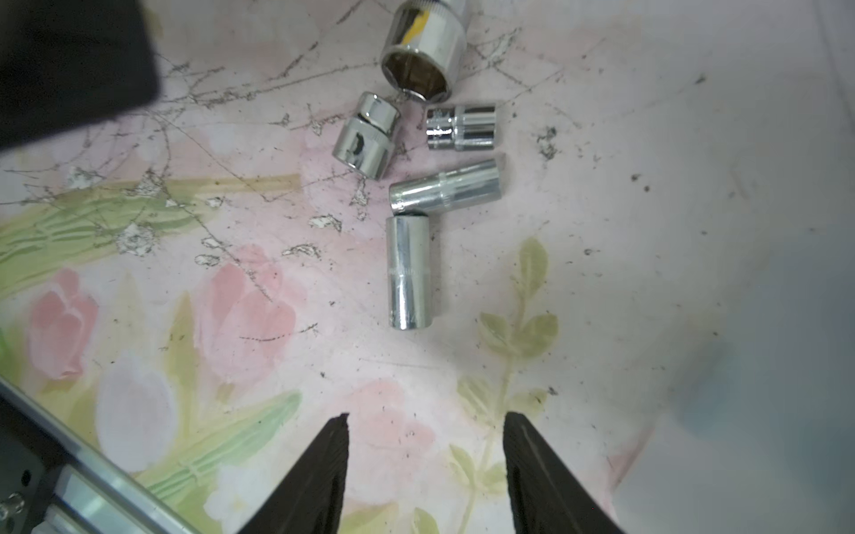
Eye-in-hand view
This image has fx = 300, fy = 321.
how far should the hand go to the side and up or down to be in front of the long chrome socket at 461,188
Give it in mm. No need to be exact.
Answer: Right by 15 millimeters; up by 57 millimeters.
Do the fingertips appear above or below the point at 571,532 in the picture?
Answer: Above.
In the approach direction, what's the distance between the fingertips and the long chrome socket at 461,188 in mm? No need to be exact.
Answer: 63 millimeters.
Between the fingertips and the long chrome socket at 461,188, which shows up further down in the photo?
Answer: The fingertips.
